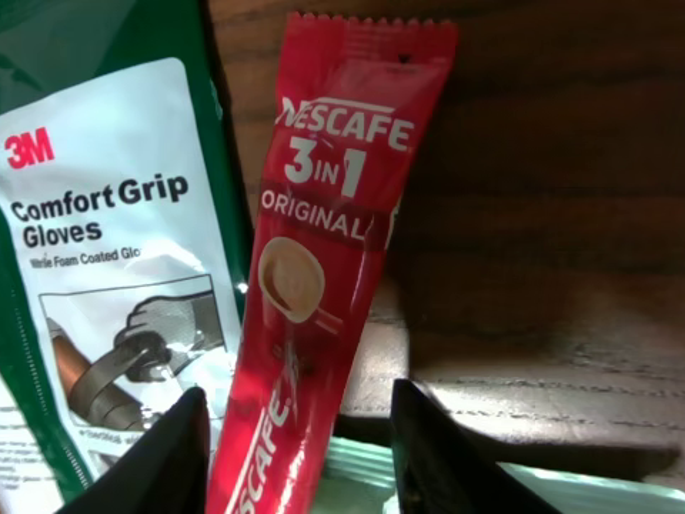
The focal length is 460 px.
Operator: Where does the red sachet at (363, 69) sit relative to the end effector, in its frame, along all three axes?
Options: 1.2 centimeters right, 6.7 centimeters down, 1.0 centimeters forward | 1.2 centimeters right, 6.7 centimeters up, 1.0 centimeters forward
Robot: 1.2 centimeters right, 6.7 centimeters up, 1.0 centimeters forward
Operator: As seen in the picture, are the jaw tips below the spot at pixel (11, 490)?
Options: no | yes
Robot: no
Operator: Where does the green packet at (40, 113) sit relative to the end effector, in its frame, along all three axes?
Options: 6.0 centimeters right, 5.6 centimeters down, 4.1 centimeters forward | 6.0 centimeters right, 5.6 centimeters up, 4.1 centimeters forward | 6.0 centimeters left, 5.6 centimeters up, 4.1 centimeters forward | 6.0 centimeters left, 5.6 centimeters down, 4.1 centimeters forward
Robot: 6.0 centimeters left, 5.6 centimeters up, 4.1 centimeters forward
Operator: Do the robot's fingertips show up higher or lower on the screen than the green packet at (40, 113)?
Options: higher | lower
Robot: lower
